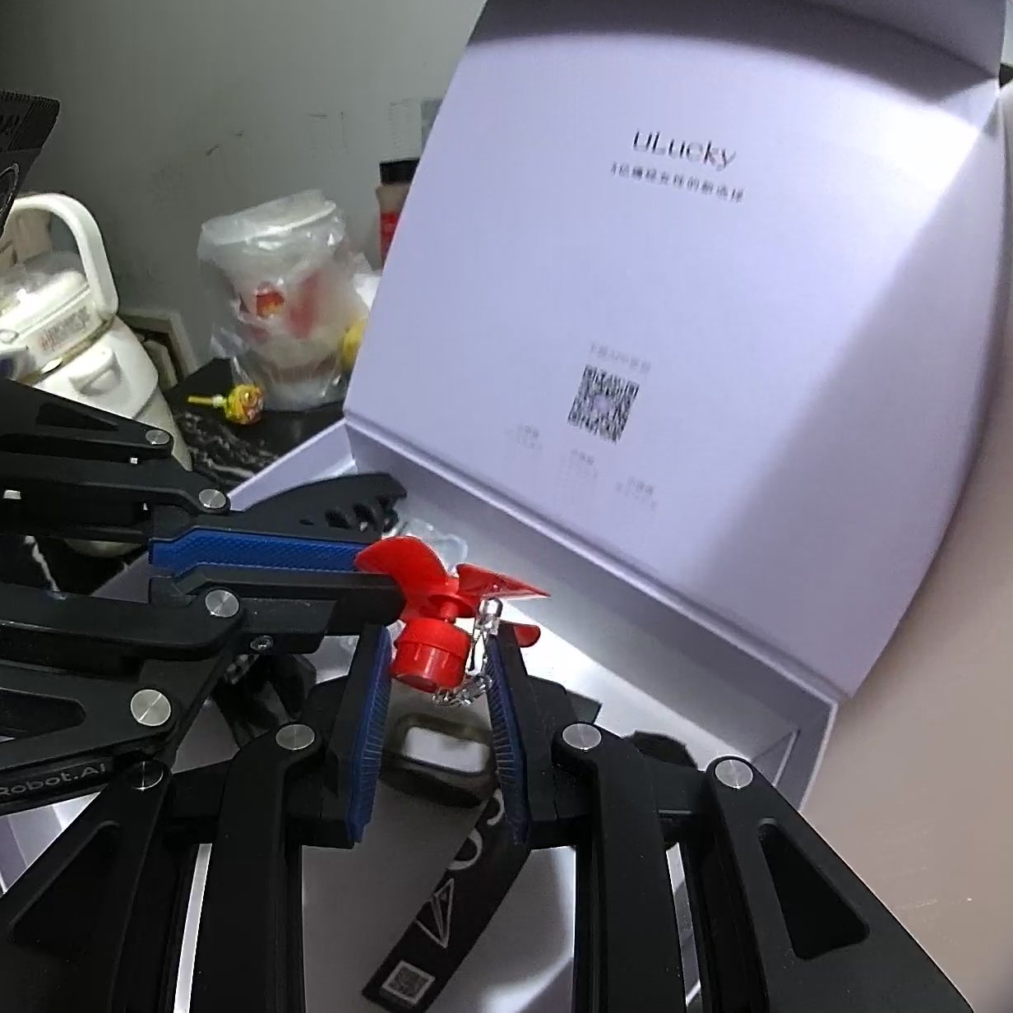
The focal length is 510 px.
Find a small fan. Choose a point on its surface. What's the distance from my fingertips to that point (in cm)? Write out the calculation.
Where the fingertips would meet: at (442, 645), depth: about 12.9 cm
Small fan: at (432, 650), depth: about 11.1 cm
Forward = object depth - fingertip depth = 11.1 - 12.9 = -1.8 cm
Right of the fingertips: about -0.3 cm
Down from the fingertips: about -0.4 cm
Distance = sqrt(forward^2 + right^2 + down^2) = sqrt((-1.8)^2 + (-0.3)^2 + (-0.4)^2) = 1.9 cm
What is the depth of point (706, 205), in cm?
11.5
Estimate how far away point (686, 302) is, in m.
0.124
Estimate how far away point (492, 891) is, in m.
0.109
